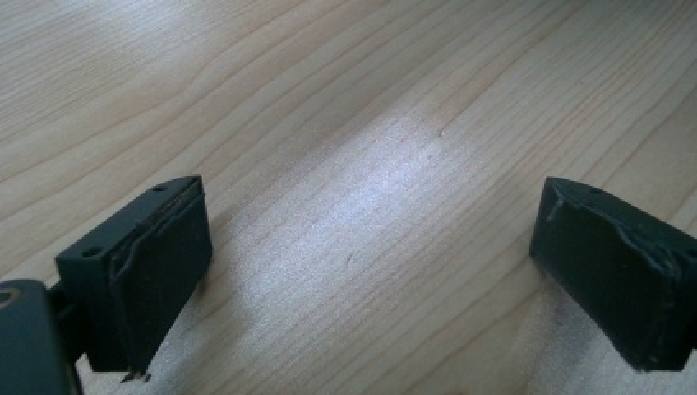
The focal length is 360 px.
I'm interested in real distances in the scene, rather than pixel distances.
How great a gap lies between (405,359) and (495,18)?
0.127 m

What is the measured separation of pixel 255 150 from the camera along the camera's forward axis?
11.2 cm

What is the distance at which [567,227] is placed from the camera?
7.6 cm

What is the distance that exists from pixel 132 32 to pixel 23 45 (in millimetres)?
37

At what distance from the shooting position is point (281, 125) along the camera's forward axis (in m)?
0.116

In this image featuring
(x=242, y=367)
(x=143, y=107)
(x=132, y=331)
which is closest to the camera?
(x=132, y=331)

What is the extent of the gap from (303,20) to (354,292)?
10.2cm

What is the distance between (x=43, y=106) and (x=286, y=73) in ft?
0.264

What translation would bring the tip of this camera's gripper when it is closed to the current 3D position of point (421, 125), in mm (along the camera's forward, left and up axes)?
(5, -14, 25)

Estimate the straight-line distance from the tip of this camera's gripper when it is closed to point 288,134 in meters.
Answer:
0.037

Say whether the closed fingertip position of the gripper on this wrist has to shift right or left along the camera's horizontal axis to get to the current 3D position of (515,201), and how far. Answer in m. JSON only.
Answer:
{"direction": "right", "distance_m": 0.040}

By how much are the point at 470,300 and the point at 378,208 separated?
0.116 ft

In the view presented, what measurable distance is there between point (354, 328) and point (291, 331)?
0.053 feet

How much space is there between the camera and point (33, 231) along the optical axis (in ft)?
0.329

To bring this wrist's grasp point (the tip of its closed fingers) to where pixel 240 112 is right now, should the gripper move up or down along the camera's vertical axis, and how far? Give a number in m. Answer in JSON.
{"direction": "up", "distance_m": 0.030}

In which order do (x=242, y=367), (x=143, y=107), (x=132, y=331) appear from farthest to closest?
1. (x=143, y=107)
2. (x=242, y=367)
3. (x=132, y=331)

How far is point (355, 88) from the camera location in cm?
12.2

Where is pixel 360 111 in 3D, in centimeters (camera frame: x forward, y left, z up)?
(11.9, -0.4, 2.9)

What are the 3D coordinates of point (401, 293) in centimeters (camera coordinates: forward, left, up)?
(9.6, -1.4, -2.6)

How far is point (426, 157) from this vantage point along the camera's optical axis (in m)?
0.112

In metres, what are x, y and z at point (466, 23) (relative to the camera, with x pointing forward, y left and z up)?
(0.135, -0.045, 0.066)

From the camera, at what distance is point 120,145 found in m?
0.111

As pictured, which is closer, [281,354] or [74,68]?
[281,354]

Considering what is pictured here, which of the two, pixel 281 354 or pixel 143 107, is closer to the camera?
pixel 281 354

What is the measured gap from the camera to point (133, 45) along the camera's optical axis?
0.419 feet

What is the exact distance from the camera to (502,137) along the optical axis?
0.379 ft
